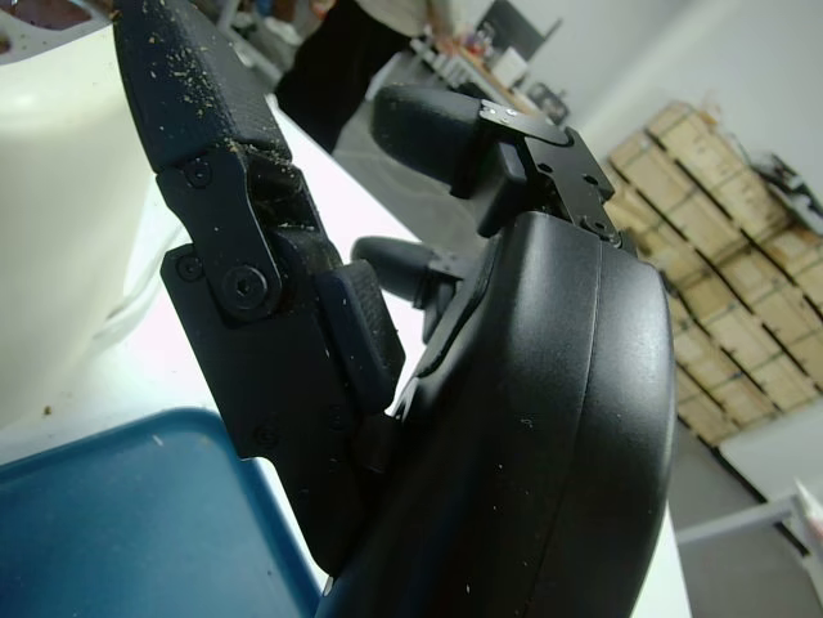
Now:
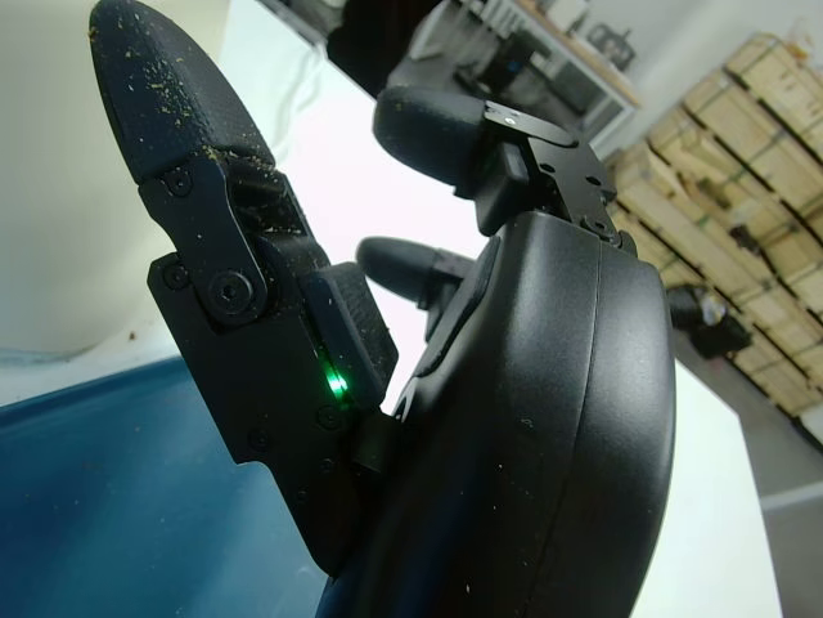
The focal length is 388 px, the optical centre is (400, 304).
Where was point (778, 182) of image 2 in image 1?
[692, 232]
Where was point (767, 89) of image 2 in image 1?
[682, 150]
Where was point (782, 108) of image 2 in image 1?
[695, 168]
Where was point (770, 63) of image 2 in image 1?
[685, 128]
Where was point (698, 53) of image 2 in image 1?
[624, 116]
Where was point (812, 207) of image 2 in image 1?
[722, 256]
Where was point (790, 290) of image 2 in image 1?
[704, 330]
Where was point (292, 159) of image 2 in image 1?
hidden
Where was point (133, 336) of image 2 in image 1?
[48, 411]
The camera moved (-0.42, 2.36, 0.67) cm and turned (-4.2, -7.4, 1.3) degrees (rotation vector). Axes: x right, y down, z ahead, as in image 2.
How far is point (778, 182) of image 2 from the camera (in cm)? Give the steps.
Same point in image 1: (692, 232)
Lens distortion: too large to triangulate
Depth: about 229.2 cm
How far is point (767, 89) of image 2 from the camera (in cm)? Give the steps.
Same point in image 1: (682, 150)
Lens distortion: too large to triangulate
Depth: about 217.3 cm
